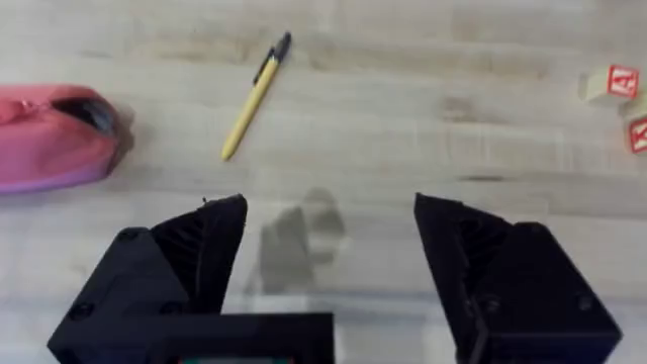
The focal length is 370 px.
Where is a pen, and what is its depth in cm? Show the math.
Position in the image: (277, 54)
Edges: (222, 157), (287, 32)
Apparent size = √((287 - 222)² + (157 - 32)²) = 141 px
True size ≈ 14.3 cm
Depth = focal length × true size / apparent size = 370 × 14.3 / 141 = 37.5 cm
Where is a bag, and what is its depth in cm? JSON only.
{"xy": [57, 117], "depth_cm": 27.9}
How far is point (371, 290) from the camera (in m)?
0.347
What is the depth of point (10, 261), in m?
0.333
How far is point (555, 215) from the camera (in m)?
0.367
